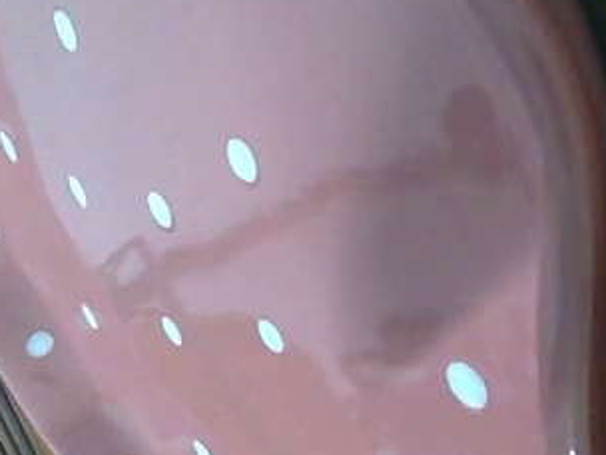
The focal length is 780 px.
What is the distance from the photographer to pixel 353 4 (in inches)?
3.44

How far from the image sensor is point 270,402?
140 millimetres

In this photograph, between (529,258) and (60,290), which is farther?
(60,290)

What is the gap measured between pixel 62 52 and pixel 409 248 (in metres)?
0.08

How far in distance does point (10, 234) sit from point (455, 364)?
5.55 inches

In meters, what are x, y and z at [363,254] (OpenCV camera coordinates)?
(0.008, 0.004, 0.103)

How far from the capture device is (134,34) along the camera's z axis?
0.412 ft

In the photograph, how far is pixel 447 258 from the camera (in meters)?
0.09

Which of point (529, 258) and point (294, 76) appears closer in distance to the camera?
point (529, 258)

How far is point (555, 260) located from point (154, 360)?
0.405 feet

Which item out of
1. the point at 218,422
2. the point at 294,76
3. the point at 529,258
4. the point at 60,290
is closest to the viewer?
the point at 529,258

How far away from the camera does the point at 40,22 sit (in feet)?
0.49

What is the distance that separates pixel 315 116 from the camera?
100 millimetres

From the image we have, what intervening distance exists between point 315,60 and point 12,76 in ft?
0.31

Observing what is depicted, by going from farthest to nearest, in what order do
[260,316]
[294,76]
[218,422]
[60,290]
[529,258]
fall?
1. [60,290]
2. [218,422]
3. [260,316]
4. [294,76]
5. [529,258]

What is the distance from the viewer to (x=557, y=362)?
69mm

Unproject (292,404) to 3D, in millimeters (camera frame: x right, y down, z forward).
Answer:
(-2, 30, 135)

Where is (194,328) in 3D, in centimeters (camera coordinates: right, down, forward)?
(-2.0, 1.9, 15.3)

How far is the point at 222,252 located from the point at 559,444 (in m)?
0.07

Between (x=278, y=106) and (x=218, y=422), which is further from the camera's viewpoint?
(x=218, y=422)

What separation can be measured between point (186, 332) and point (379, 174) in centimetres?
7.5

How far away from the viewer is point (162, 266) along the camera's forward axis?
0.500 ft

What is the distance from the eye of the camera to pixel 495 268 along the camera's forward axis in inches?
3.33
